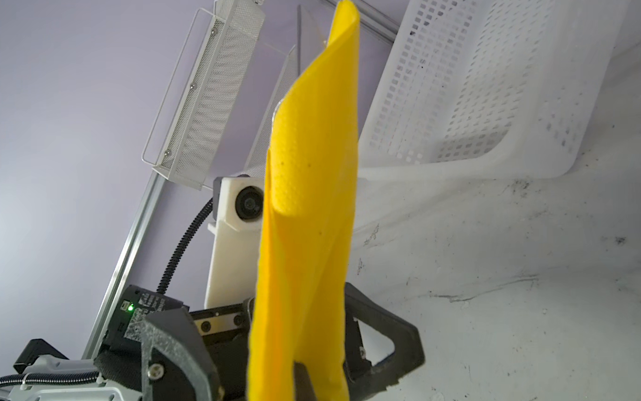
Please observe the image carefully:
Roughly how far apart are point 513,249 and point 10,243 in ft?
2.739

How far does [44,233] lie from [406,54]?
2.428ft

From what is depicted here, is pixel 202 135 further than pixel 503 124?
Yes

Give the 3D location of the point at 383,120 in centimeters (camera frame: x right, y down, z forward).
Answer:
(9.0, -11.1, 48.4)

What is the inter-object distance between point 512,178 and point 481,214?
46mm

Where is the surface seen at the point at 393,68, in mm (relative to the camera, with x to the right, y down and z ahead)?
(105, -185, 489)

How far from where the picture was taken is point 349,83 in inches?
3.67

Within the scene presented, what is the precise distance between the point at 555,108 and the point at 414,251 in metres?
0.234

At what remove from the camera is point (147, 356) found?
5.54 inches

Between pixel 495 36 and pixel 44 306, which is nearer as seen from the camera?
pixel 495 36

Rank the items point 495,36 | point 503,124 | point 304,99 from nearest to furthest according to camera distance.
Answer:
point 304,99, point 503,124, point 495,36

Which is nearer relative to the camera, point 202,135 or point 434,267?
point 434,267

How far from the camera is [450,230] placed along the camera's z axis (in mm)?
413

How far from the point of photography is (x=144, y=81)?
60.5cm

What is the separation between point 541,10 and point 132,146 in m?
0.689

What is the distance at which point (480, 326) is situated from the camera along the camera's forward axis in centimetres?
33.1

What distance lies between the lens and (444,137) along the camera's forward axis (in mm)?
480

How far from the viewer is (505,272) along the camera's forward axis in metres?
0.331

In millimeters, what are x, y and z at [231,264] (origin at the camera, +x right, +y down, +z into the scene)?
(-59, 39, 198)

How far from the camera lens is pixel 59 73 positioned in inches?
21.88

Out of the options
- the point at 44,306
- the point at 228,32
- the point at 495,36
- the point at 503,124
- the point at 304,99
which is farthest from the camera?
the point at 44,306

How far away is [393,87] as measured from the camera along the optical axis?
48.8cm

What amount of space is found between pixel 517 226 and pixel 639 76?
0.143m
